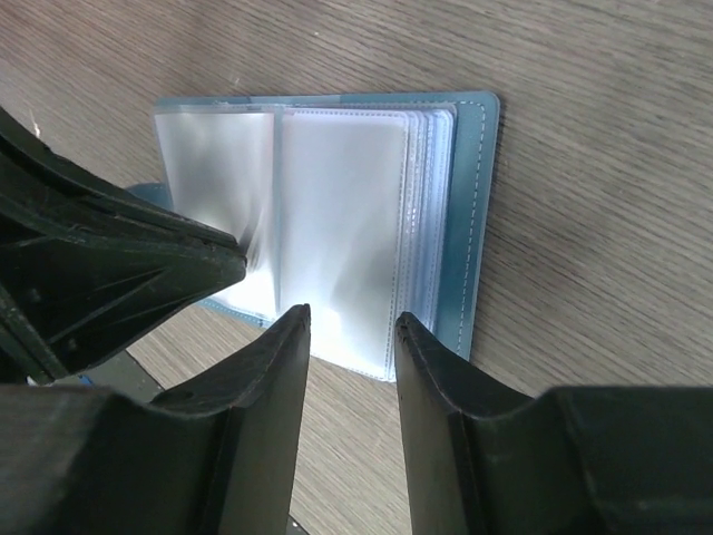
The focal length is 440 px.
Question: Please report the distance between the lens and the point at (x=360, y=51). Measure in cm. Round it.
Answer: 15 cm.

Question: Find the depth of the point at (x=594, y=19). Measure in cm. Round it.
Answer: 12 cm.

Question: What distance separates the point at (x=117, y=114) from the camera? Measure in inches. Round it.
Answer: 9 in.

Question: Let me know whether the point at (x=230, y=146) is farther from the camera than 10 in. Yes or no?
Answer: No.

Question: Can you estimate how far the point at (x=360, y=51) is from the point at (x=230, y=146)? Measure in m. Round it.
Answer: 0.06 m.

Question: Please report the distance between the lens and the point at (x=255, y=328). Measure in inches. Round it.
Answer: 9 in.

